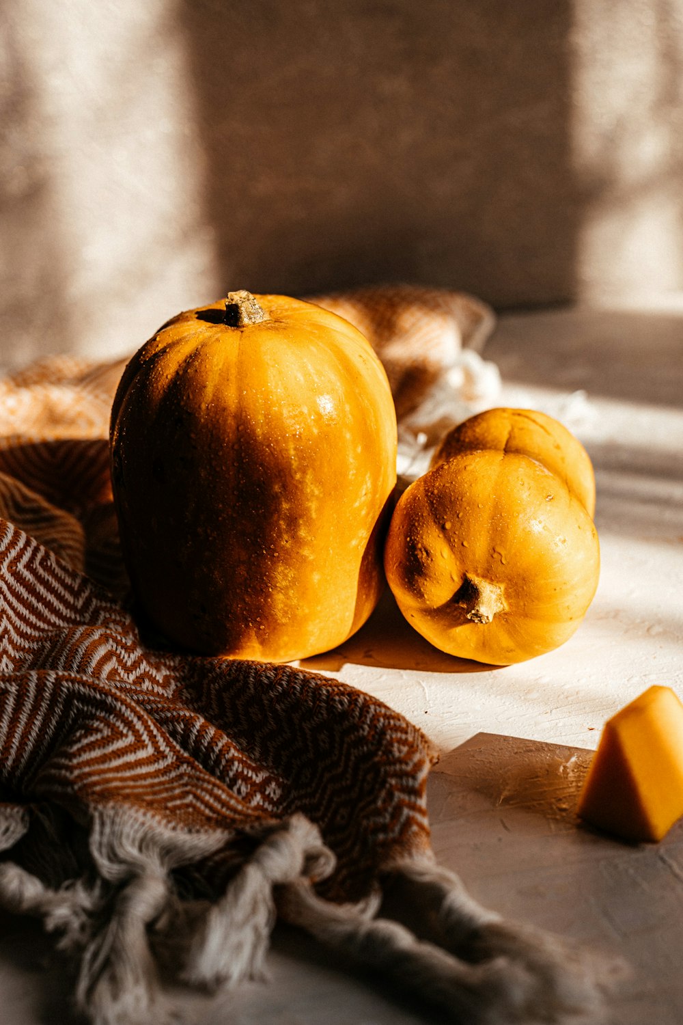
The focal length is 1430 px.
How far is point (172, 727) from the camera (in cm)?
72.3
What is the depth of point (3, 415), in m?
1.08
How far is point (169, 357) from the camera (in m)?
0.77
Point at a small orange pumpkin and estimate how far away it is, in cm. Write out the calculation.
Pixel: (255, 477)
Endpoints: (252, 295), (255, 658)
Size in the image = sqrt((255 - 252)^2 + (658 - 295)^2) = 363 px
Actual size: about 19.5 cm
Distance = focal length * actual size / size in the image = 1430 * 19.5 / 363 = 76.8 cm
